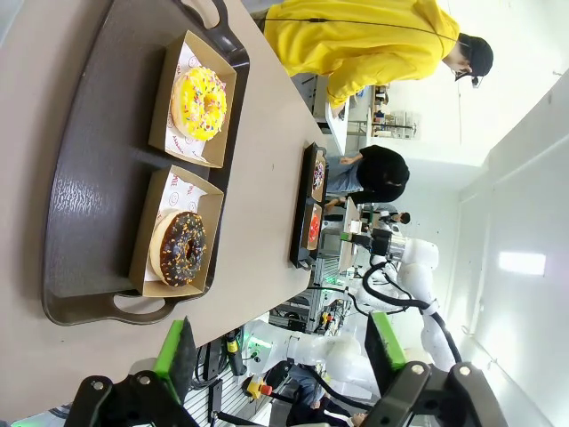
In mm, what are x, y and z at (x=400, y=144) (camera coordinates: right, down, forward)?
(1644, -1036, 4261)

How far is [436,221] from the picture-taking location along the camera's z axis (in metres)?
4.483

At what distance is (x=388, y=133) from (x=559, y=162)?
8.423ft

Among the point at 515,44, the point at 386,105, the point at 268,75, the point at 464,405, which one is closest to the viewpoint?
the point at 464,405

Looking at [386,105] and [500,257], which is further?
[386,105]

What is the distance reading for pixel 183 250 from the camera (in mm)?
362

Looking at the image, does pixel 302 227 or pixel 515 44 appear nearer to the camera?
pixel 302 227

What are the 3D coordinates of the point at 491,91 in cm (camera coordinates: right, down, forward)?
(259.1, -158.5, 321.8)

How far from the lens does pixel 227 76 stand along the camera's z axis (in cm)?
42.3

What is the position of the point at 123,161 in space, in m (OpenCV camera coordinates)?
(-0.167, -0.059, 0.302)

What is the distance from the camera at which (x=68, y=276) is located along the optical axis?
0.249 m

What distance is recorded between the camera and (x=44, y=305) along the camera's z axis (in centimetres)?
20.2

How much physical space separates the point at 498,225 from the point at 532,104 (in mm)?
1494

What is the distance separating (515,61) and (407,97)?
1745 millimetres

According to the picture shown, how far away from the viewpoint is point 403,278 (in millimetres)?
1011

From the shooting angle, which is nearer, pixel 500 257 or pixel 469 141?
pixel 500 257

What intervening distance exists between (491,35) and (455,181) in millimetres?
2229

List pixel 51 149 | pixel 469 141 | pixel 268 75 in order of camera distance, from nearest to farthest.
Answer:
1. pixel 51 149
2. pixel 268 75
3. pixel 469 141

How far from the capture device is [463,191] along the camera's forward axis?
14.318 ft

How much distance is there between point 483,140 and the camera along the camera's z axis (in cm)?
375.7

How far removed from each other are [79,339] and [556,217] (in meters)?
3.090

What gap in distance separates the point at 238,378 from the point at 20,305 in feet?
3.192

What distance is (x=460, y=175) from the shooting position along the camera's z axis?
13.589 feet
